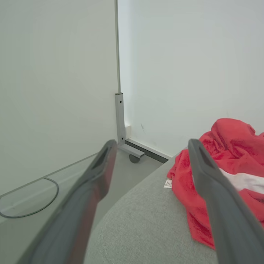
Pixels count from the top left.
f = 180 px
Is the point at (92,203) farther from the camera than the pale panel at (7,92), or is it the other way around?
pale panel at (7,92)

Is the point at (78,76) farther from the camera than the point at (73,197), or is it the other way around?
point at (78,76)

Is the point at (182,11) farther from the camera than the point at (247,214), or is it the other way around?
point at (182,11)

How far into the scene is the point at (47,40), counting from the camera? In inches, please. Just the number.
26.7

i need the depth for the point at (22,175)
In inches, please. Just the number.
28.7

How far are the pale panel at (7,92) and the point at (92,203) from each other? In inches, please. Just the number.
27.6

